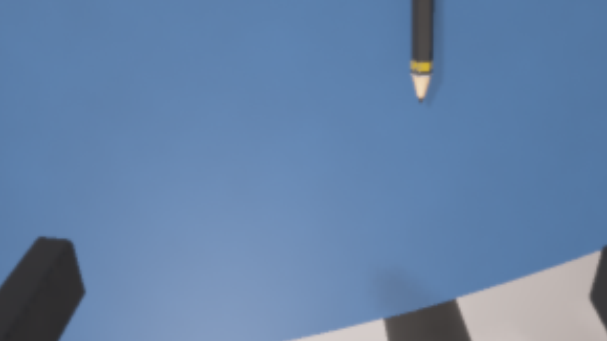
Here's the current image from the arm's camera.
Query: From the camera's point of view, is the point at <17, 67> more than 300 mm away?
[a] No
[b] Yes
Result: a
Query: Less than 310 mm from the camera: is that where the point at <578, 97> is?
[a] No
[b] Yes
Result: b
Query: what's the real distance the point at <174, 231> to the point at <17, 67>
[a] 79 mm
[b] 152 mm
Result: a
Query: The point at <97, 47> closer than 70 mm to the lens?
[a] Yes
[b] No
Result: b
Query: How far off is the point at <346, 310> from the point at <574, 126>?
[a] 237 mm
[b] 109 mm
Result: b
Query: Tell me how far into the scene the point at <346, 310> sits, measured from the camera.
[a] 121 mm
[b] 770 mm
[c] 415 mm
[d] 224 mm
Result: d
